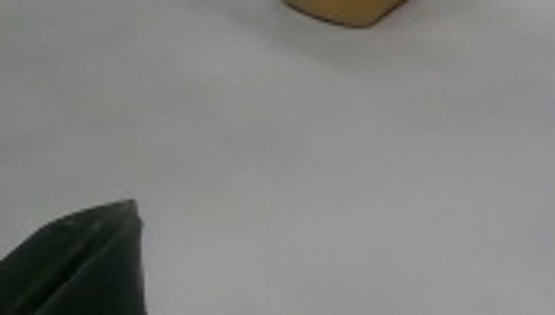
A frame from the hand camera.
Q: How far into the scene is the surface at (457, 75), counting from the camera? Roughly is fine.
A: 0.33 m
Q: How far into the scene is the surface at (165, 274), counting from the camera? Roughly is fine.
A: 0.27 m
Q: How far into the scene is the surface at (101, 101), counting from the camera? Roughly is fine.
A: 0.36 m
